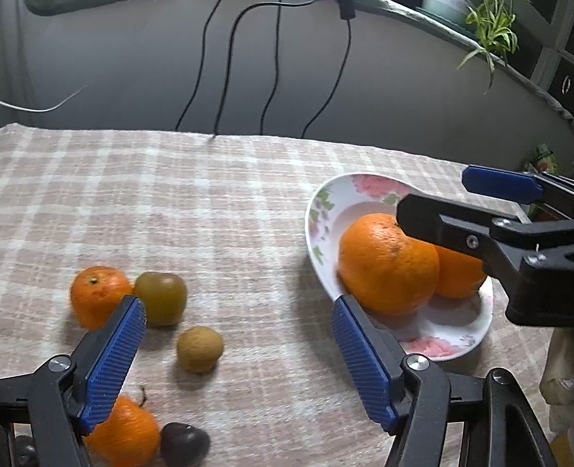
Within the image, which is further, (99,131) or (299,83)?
(299,83)

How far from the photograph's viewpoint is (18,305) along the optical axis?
0.142 meters

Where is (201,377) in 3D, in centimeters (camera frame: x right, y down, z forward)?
(-4.5, 8.1, 15.8)

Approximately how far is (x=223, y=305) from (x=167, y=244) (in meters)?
0.061

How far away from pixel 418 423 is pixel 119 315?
95 millimetres

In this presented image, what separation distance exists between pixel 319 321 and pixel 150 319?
0.355 feet

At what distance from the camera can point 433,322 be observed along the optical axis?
0.220 m

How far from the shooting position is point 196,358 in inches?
5.88

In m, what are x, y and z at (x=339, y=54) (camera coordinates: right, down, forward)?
(0.087, -0.264, 0.417)

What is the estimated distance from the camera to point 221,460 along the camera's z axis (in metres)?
0.129

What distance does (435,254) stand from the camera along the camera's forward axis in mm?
193

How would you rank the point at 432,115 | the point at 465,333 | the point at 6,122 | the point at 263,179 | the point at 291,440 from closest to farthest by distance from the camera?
the point at 291,440, the point at 465,333, the point at 263,179, the point at 6,122, the point at 432,115

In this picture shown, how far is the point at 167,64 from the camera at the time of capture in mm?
368

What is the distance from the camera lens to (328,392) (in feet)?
0.562

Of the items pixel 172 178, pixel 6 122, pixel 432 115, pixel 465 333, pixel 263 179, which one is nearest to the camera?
pixel 465 333

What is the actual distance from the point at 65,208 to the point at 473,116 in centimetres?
71.1

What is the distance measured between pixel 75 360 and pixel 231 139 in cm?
29.2

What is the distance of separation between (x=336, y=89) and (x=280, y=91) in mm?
92

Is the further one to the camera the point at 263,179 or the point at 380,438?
the point at 263,179

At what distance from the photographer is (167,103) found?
411 millimetres

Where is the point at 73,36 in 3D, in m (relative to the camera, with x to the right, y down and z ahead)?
(-0.279, -0.268, 0.292)

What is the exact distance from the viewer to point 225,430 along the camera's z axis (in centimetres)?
14.1

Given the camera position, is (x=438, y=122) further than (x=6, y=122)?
Yes
